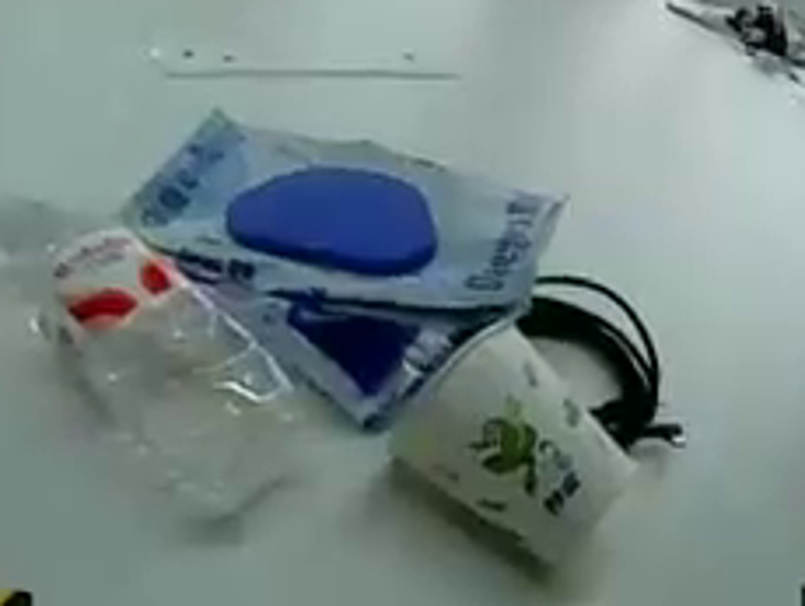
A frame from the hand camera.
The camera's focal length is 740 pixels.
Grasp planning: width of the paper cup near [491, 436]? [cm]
roughly 8.0 centimetres

